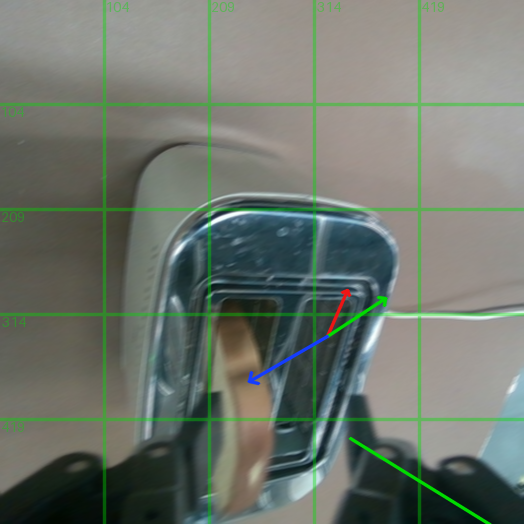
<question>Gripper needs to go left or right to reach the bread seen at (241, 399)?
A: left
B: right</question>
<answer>A: left</answer>
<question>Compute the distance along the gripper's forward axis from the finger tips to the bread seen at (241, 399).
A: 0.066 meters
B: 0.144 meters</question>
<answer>A: 0.066 meters</answer>
